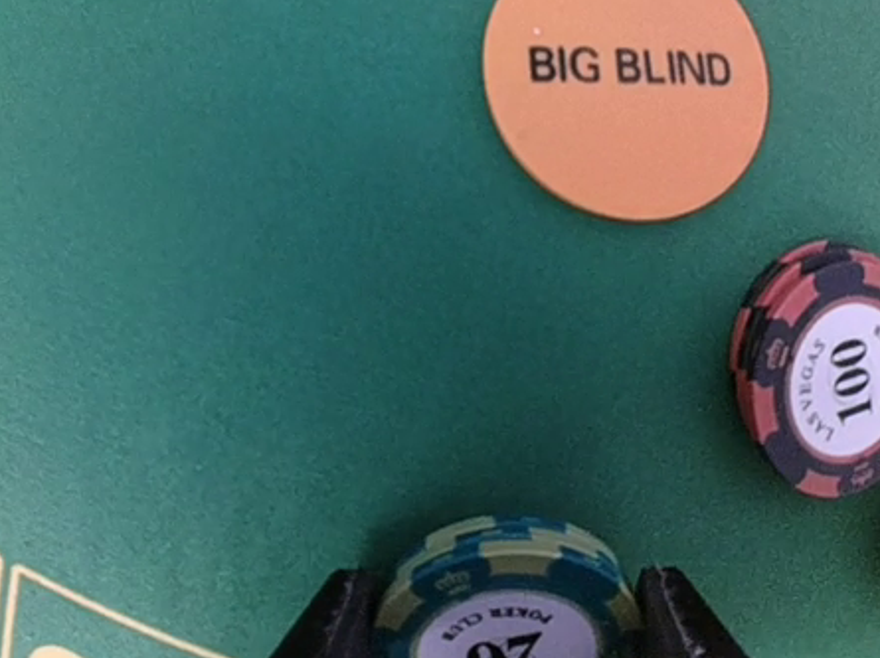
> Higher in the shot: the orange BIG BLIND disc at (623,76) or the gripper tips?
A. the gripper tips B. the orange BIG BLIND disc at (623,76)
B
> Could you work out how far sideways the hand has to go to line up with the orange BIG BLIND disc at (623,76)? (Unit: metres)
0.019 metres right
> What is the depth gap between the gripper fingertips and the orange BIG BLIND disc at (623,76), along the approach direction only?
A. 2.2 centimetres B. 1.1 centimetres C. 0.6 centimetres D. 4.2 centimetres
D
